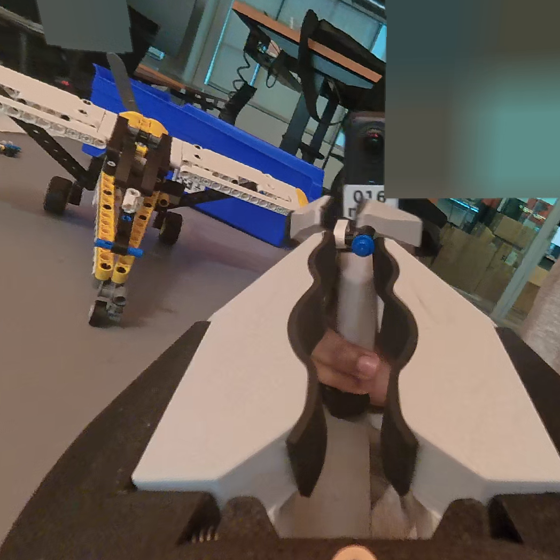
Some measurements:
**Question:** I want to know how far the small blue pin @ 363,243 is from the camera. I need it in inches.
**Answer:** approximately 5.8 in

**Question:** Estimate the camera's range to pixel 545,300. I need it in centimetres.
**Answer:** approximately 25.3 cm

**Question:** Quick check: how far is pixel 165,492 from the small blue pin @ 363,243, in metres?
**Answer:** approximately 0.101 m

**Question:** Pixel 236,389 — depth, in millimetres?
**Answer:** approximately 81 mm

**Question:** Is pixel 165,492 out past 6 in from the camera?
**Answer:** no

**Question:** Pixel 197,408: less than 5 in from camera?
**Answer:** yes

